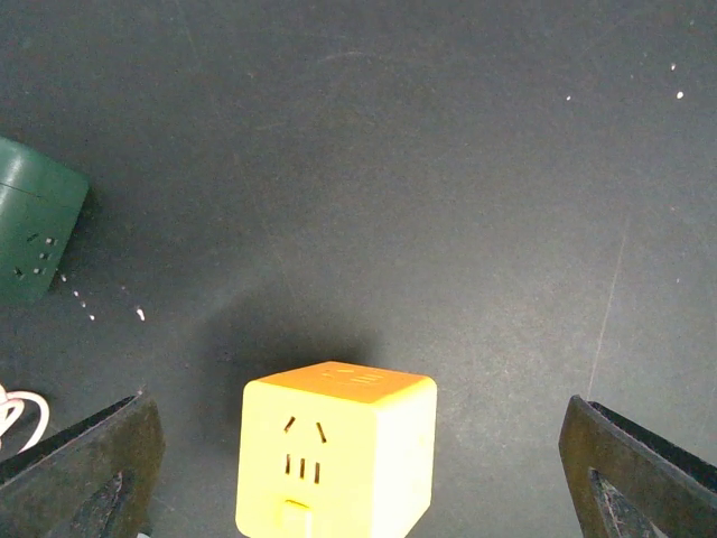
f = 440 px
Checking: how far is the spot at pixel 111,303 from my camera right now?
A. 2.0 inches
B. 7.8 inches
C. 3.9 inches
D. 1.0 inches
B
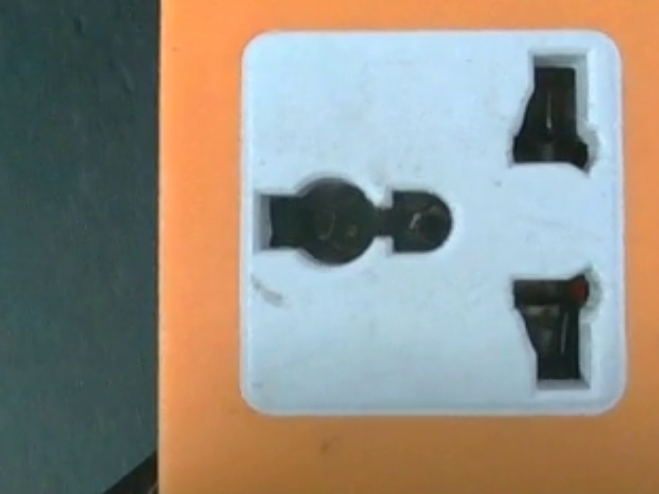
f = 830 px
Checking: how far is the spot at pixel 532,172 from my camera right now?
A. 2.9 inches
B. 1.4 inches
A
